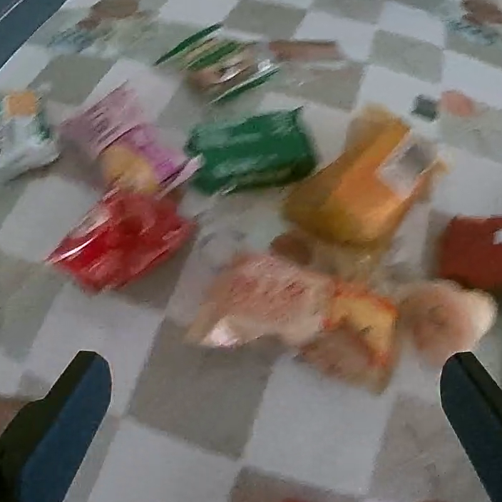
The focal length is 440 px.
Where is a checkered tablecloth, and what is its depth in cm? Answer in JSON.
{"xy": [203, 431], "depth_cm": 20.3}
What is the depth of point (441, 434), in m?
0.21
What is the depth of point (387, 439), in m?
0.20
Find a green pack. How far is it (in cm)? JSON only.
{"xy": [251, 150], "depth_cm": 25.6}
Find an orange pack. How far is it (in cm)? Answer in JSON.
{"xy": [363, 189], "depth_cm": 23.0}
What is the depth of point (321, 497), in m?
0.19
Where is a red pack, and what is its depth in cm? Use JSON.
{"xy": [121, 239], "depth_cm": 20.0}
